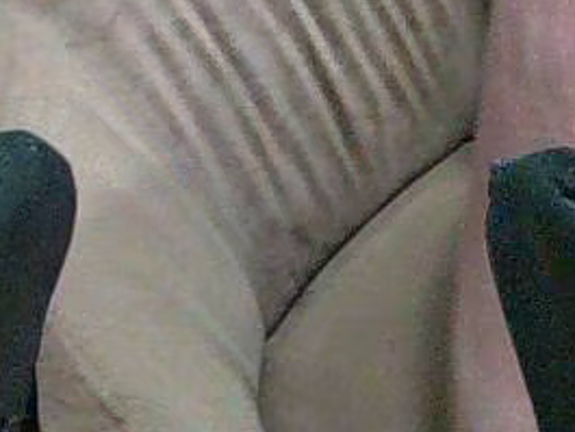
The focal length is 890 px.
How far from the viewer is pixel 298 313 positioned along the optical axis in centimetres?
65.8

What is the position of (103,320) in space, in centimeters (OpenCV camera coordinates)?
(-7.5, 4.2, 35.7)

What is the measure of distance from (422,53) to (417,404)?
0.918ft

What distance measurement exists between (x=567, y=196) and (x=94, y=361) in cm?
27.4

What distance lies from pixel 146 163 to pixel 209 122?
0.077 metres

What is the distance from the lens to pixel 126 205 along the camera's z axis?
448 mm

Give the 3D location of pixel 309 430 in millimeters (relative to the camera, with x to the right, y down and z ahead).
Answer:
(12, 134, 577)

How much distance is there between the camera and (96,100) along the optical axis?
1.563ft

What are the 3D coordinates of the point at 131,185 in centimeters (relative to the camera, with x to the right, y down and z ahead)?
(-8.3, -1.6, 46.4)

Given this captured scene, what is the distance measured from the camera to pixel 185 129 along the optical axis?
1.779 feet

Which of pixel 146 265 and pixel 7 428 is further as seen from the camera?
pixel 146 265

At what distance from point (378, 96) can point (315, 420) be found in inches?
9.81

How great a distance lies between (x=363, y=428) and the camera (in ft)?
1.870

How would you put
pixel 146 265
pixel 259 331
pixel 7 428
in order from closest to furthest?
pixel 7 428, pixel 146 265, pixel 259 331

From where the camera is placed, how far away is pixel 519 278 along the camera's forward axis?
0.099 metres

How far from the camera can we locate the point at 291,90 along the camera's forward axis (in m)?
0.623

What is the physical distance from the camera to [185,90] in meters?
0.546

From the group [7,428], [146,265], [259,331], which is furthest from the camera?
[259,331]

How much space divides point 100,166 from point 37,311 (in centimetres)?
36.1

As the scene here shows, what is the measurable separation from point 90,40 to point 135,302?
0.579 ft

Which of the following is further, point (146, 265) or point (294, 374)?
point (294, 374)

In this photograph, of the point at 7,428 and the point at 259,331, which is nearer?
the point at 7,428

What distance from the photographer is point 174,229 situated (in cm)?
49.3
